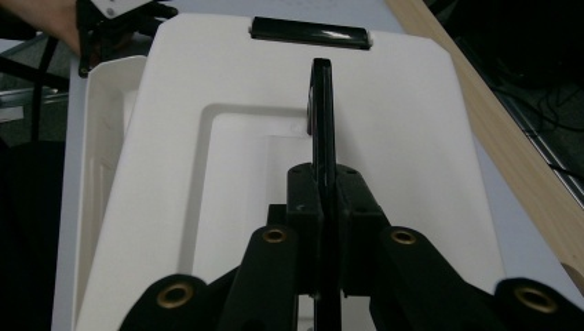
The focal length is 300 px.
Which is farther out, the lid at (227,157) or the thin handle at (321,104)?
lid
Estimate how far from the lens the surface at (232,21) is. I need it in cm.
19.6
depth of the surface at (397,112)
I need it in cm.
17.9
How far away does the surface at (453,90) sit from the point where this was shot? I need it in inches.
7.4
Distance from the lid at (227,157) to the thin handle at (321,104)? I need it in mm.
69
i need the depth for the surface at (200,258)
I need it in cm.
13.6
